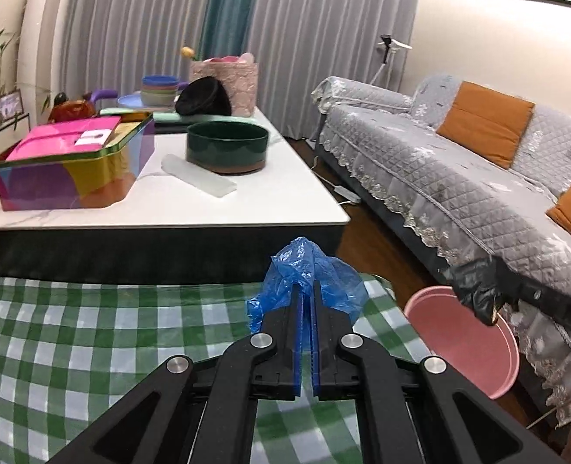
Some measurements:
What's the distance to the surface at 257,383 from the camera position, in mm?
61 mm
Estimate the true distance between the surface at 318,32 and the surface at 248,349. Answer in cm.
226.0 cm
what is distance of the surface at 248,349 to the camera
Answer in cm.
7.0 cm
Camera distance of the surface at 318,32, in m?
1.658 m
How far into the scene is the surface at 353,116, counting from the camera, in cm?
127.4 cm
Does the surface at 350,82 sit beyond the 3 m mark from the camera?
No
